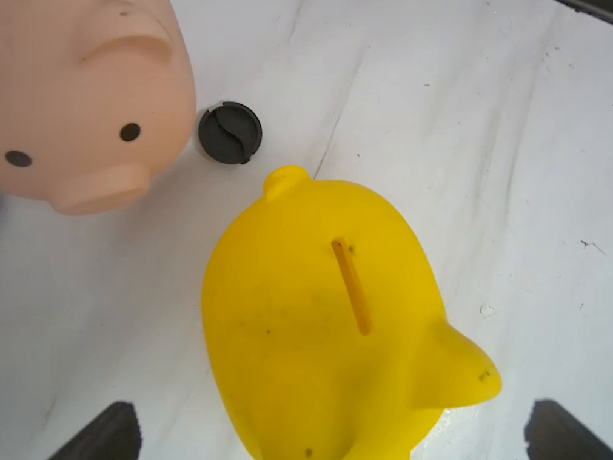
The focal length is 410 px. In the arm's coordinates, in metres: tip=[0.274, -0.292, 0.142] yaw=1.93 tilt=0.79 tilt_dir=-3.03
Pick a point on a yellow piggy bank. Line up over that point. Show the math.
Yellow piggy bank: pixel (342, 362)
Going straight down, the gripper lands at: (315, 406)
Error right in the picture ≈ 0.009 m
Error up in the picture ≈ 0.010 m
Picture right, in the arm's axes = (cos(yaw), sin(yaw)) = (cos(1.93), sin(1.93)) = (-0.352, 0.936)
Picture up, in the arm's axes = (-sin(yaw), cos(yaw)) = (-0.936, -0.352)
Move = error right × picture right + error up × picture up = 0.009 × (-0.352, 0.936) + 0.010 × (-0.936, -0.352) = (-0.013, 0.005) m
New position = tip + move = (0.274, -0.292) + (-0.013, 0.005) = (0.261, -0.287) m
Distance to move = √((-0.013)² + 0.005²) = 0.014 m
Lined up already (within 0.02 m)? 0.014 < 0.02, so yes
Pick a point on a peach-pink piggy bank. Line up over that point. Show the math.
Peach-pink piggy bank: pixel (35, 48)
Going straight down, the gripper lands at: (315, 406)
Error right in the picture ≈ -0.091 m
Error up in the picture ≈ 0.100 m
Picture right, in the arm's axes = (cos(yaw), sin(yaw)) = (cos(1.93), sin(1.93)) = (-0.352, 0.936)
Picture up, in the arm's axes = (-sin(yaw), cos(yaw)) = (-0.936, -0.352)
Move = error right × picture right + error up × picture up = -0.091 × (-0.352, 0.936) + 0.100 × (-0.936, -0.352) = (-0.062, -0.120) m
New position = tip + move = (0.274, -0.292) + (-0.062, -0.120) = (0.212, -0.412) m
Distance to move = √((-0.062)² + (-0.120)²) = 0.135 m
Lined up already (within 0.02 m)? 0.135 ≥ 0.02, so no
